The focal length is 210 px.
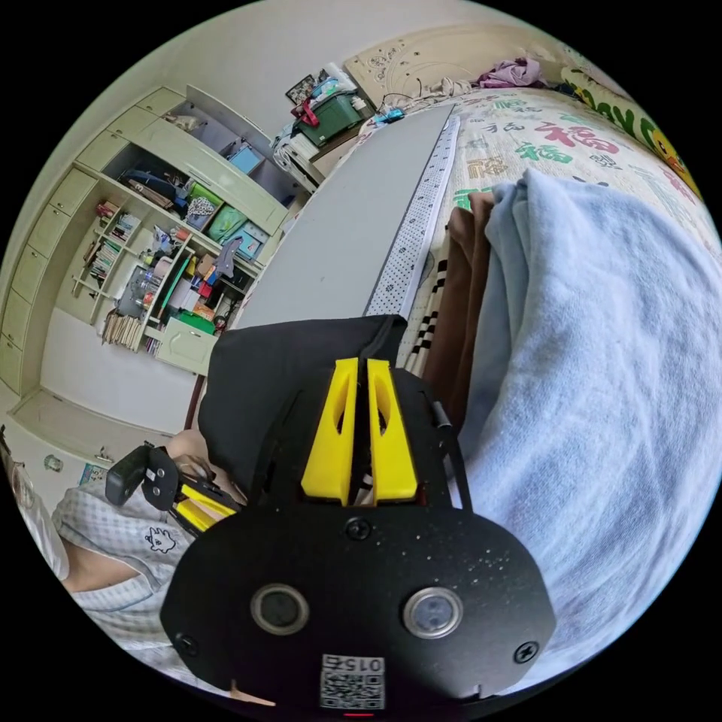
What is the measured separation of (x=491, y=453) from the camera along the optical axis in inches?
2.91

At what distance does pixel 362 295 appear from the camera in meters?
0.258

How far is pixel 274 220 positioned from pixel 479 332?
2.614 meters

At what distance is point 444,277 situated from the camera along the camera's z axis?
0.184 metres

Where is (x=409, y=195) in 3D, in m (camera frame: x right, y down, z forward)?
(0.087, -0.286, 0.283)

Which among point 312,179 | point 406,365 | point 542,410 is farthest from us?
point 312,179

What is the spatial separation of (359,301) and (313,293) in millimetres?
112

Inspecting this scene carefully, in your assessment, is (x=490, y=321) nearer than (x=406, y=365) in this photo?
Yes

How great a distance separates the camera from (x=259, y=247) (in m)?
2.028

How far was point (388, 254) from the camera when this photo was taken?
0.846 ft

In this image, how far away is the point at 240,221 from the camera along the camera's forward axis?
1.691 m

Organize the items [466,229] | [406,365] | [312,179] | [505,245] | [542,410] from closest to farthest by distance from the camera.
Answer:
[542,410], [505,245], [466,229], [406,365], [312,179]

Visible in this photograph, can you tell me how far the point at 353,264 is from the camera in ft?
0.970

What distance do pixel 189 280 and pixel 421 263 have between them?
2.567m

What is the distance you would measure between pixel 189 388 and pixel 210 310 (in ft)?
3.376

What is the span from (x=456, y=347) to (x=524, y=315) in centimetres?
7.3

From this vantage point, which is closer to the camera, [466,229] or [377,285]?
[466,229]

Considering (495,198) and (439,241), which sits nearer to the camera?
(495,198)

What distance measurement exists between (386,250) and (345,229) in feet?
0.500

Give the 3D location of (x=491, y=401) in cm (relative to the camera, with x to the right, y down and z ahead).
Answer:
(7.4, 2.0, 10.3)

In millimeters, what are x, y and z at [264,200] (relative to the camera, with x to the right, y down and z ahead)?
(-1018, -1793, 1759)

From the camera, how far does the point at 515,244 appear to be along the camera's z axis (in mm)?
88

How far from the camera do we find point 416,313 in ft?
0.689
